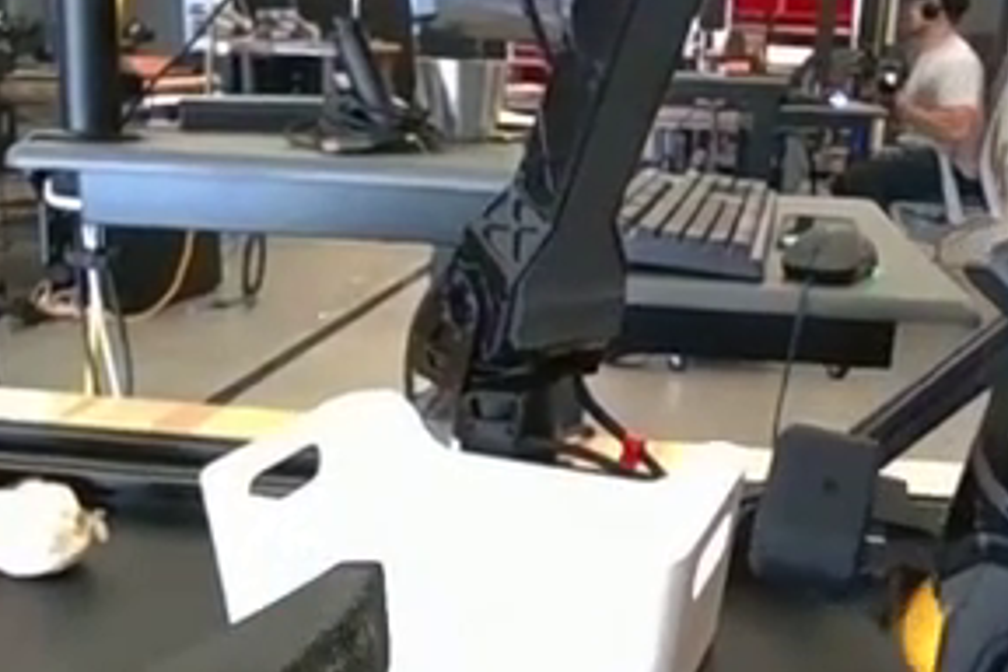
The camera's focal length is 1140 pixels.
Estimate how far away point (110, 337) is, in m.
1.09
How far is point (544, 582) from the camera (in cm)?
39.0
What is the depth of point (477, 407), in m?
0.55
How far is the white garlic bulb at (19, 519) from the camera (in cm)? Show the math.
Physical span ≈ 4.2 cm
Edges: (19, 484), (19, 575)
Span in pixels = 575 − 484 = 91 px
Distance = focal length × physical span ÷ span in pixels = 1140 × 4.2 ÷ 91 = 52.6 cm
